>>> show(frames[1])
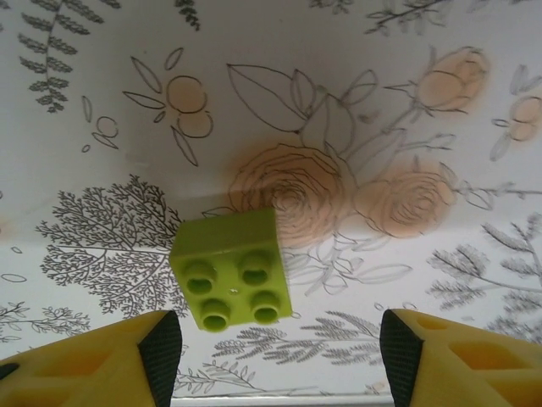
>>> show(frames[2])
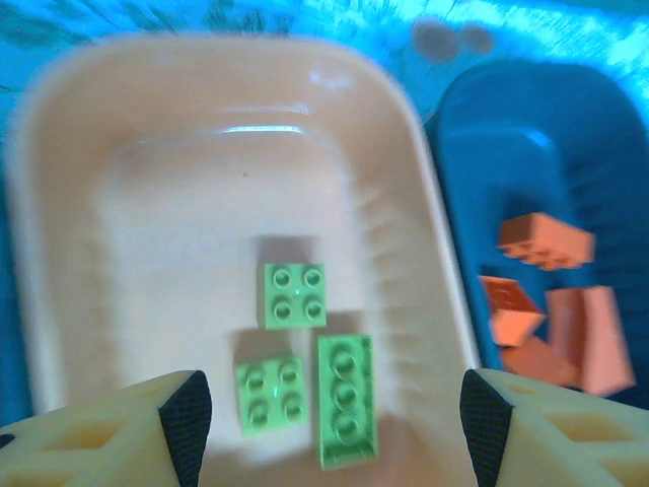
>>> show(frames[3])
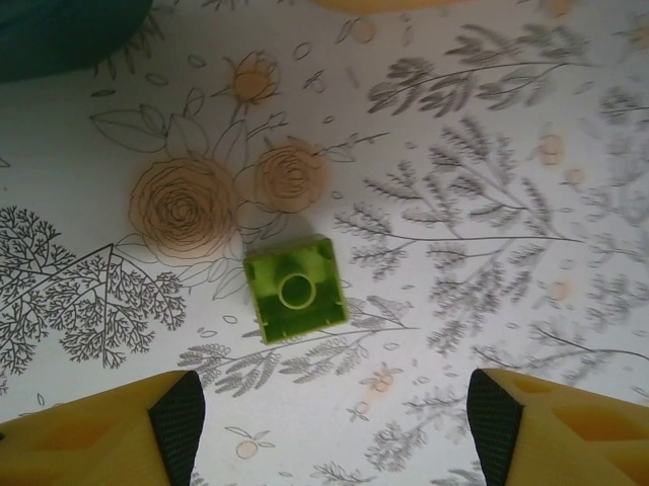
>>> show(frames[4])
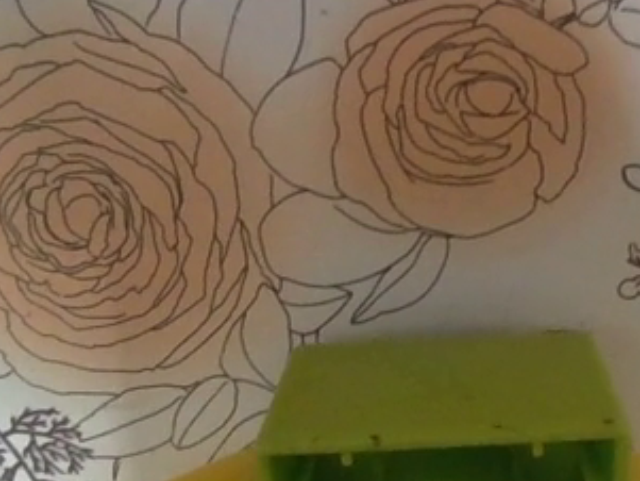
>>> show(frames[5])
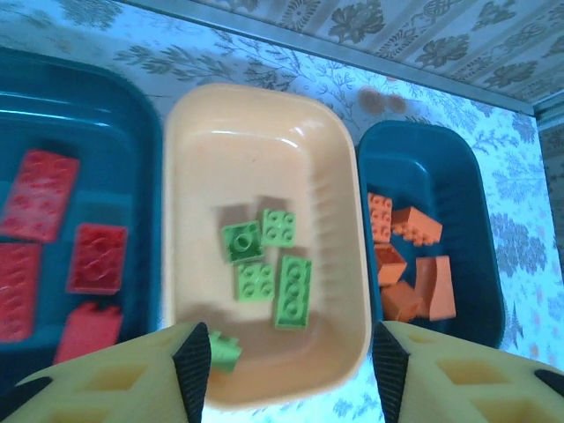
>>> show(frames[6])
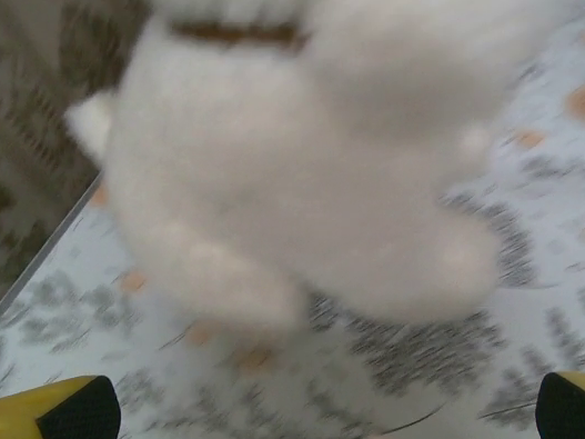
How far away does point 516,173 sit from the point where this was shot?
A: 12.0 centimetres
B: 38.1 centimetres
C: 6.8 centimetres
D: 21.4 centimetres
D
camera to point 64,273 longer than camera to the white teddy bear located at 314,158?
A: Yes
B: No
A
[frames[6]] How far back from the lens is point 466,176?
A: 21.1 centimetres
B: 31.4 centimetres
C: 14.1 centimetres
A
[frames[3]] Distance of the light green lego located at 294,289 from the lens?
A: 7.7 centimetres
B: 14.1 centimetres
B
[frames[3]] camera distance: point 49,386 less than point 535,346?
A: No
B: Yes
B
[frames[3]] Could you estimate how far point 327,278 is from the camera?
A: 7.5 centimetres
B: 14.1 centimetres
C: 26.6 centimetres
B
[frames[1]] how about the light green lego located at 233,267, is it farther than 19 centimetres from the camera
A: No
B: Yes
A
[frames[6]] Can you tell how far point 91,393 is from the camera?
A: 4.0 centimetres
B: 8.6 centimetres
B
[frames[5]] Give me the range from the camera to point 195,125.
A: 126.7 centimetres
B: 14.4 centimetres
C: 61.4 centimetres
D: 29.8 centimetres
D
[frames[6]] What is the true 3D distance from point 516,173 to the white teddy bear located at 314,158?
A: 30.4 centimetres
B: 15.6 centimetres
B
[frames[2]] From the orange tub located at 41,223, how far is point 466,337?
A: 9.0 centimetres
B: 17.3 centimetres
B
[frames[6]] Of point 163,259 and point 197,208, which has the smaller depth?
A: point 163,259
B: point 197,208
B
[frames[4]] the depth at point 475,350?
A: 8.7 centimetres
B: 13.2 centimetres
A
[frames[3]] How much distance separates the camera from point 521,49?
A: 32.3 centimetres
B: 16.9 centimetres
B
